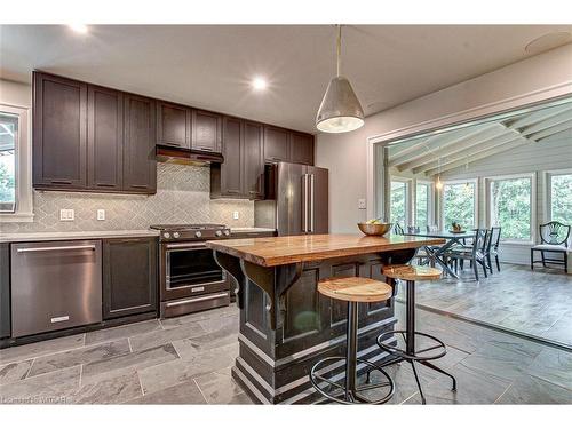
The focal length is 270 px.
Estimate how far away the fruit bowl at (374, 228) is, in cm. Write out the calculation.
Opposite edges: (357, 225), (391, 225)
Physical size: about 27.2 cm
Size in the image = 391 - 357 = 34 px
Distance from the camera = focal length * physical size / size in the image = 270 * 27.2 / 34 = 216.0 cm
